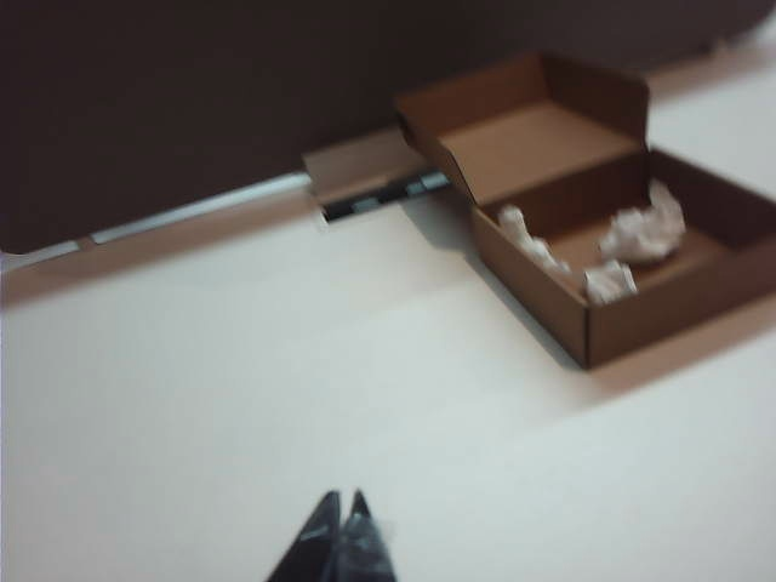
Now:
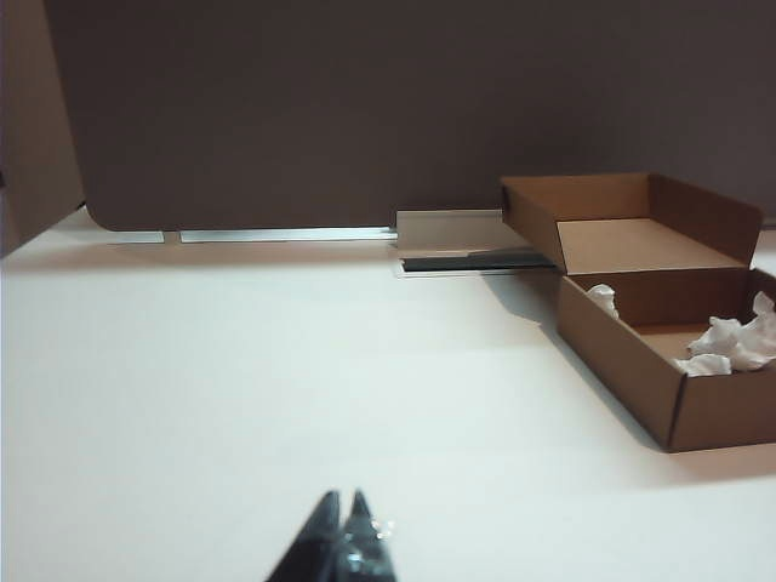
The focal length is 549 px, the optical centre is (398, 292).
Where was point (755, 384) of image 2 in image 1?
[650, 297]
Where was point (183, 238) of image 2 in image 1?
[97, 240]
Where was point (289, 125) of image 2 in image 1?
[161, 99]
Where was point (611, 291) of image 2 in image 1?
[520, 212]
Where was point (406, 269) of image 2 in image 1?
[328, 218]
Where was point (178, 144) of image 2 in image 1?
[53, 151]
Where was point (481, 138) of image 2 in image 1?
[366, 59]
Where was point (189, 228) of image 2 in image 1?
[100, 229]
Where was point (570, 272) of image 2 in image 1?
[478, 202]
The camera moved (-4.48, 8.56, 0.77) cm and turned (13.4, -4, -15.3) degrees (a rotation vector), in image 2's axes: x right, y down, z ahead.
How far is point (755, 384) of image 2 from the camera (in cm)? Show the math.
Match in image 1: (650, 297)
Lens distortion: small
Corrected for the turn = (650, 297) rotated by (-13.4, 4, 15.3) degrees = (682, 508)
Disparity in y = 508 - 384 = 124 px
Pixels from centre = 508 - 292 = 216 px
Depth = (focal length * move down - pixels from centre * move ahead) / disparity = (549 * 8.56 - 216 * 0.77) / 124 = (4699.44 - 166.32) / 124 = 4533.12 / 124 = 36.6 cm
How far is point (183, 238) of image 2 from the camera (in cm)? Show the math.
Match in image 1: (97, 240)
Lens distortion: small
Corrected for the turn = (97, 240) rotated by (-13.4, 4, 15.3) degrees = (154, 297)
Disparity in y = 297 - 238 = 59 px
Pixels from centre = 297 - 292 = 5 px
Depth = (focal length * move down - pixels from centre * move ahead) / disparity = (549 * 8.56 - 5 * 0.77) / 59 = (4699.44 - 3.85) / 59 = 4695.59 / 59 = 79.6 cm
